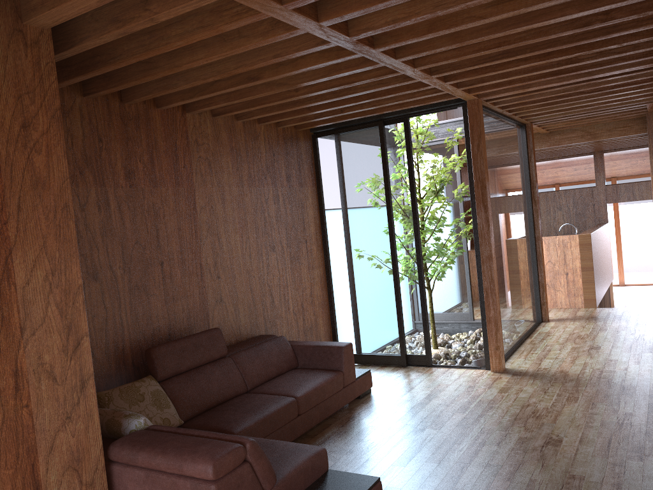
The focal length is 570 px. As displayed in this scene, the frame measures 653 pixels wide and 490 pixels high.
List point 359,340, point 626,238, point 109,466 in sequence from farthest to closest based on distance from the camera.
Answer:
point 626,238 > point 359,340 > point 109,466

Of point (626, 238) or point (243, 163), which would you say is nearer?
point (243, 163)

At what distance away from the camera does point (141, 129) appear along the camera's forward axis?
12.2ft

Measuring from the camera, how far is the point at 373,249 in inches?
209

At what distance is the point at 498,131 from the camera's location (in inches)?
216

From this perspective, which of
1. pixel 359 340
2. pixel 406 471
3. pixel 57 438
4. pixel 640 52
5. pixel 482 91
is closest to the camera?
pixel 57 438

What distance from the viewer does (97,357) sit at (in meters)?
3.33

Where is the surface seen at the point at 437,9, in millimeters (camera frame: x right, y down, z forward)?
(455, -1067, 2525)

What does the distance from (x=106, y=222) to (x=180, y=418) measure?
126 cm

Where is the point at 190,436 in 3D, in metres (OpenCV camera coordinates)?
(-0.62, 0.81, 2.42)

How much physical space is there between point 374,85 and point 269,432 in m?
2.39

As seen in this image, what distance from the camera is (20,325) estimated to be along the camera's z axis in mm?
2105

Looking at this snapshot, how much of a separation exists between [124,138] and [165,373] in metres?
1.50

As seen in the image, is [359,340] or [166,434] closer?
[166,434]

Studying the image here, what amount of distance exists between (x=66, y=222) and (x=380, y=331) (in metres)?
3.53

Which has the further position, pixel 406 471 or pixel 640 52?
pixel 640 52

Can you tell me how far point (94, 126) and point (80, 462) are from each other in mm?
2006

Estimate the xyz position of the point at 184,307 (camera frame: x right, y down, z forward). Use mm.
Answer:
(-1055, 411, 3946)

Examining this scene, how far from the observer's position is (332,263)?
5549 mm

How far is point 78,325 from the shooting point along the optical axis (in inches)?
90.9

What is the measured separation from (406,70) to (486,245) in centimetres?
183

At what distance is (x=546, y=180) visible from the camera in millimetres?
9641

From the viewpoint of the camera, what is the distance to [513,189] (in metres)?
5.86
